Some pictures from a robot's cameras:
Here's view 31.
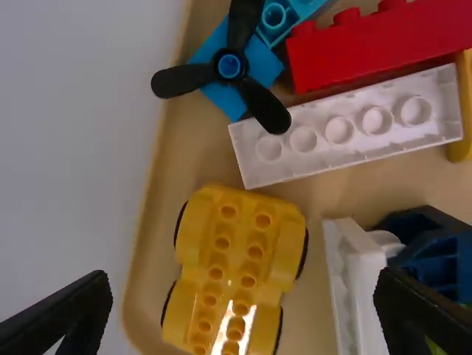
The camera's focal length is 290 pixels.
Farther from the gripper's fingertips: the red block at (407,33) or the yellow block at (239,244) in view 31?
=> The red block.
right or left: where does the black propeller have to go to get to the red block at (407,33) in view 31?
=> Right.
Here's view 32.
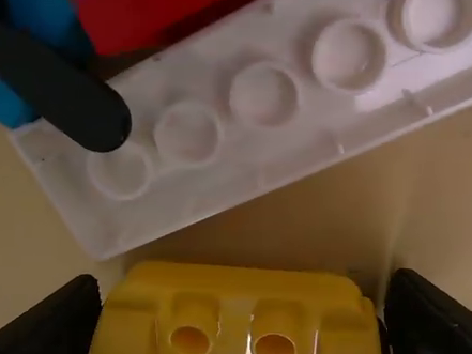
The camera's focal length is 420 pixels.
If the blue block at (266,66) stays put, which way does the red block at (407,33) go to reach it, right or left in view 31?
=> Left.
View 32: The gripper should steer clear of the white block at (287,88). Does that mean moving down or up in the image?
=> Down.
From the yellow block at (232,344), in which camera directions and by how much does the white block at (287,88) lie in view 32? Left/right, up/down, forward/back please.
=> 0.010 m to the right, 0.049 m up, 0.008 m back.
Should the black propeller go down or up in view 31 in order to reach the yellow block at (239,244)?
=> Down.
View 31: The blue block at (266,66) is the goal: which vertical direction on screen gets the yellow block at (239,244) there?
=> Up.
